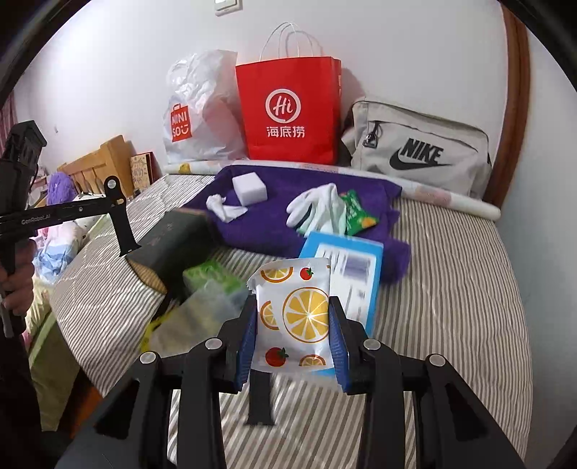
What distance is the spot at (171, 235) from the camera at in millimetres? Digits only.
266
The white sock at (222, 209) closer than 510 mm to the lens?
Yes.
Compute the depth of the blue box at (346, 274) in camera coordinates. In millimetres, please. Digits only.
210
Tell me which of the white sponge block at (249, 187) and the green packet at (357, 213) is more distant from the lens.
white sponge block
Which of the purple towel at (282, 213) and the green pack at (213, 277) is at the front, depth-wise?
green pack
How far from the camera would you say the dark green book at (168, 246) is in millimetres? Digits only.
252
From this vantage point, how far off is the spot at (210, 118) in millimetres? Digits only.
458
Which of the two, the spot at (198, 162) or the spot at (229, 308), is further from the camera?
spot at (198, 162)
